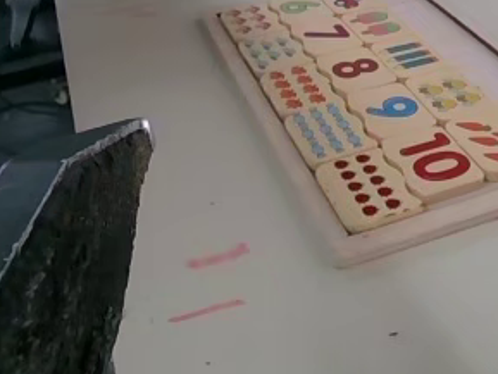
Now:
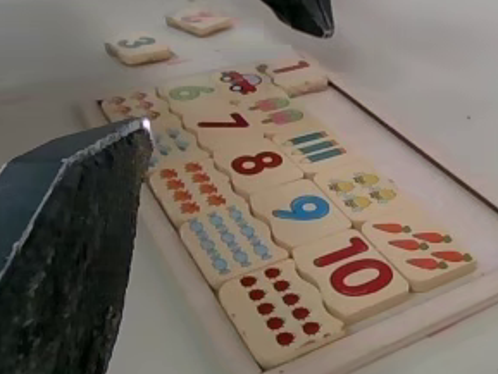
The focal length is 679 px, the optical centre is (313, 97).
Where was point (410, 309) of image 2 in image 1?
[484, 194]
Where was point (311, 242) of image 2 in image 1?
[398, 135]
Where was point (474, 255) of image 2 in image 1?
out of view
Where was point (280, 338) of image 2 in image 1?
[365, 210]
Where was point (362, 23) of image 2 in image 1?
out of view
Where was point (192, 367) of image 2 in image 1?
[291, 230]
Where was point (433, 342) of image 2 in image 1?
out of view
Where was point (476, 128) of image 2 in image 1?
out of view
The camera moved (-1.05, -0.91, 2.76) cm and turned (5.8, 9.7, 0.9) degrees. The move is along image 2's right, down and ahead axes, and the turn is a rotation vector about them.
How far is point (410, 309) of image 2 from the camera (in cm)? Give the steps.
Same point in image 1: (484, 194)
Lens distortion: small
With the camera's turn undone = (484, 194) rotated by (-5.8, -9.7, -0.9) degrees = (370, 260)
Parallax in y = 260 - 309 = -49 px
Pixels from centre = 260 - 97 = 163 px
Depth = (focal length * move down - pixels from centre * move ahead) / parallax = (679 * (-0.91) - 163 * 2.76) / (-49) = (-617.89 - 449.88) / (-49) = -1067.77 / (-49) = 21.8 cm
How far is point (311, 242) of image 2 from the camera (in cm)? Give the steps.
Same point in image 1: (398, 135)
Lens distortion: small
With the camera's turn undone = (398, 135) rotated by (-5.8, -9.7, -0.9) degrees = (284, 204)
Parallax in y = 204 - 242 = -38 px
Pixels from centre = 204 - 97 = 107 px
Depth = (focal length * move down - pixels from centre * move ahead) / parallax = (679 * (-0.91) - 107 * 2.76) / (-38) = (-617.89 - 295.32) / (-38) = -913.21 / (-38) = 24.0 cm
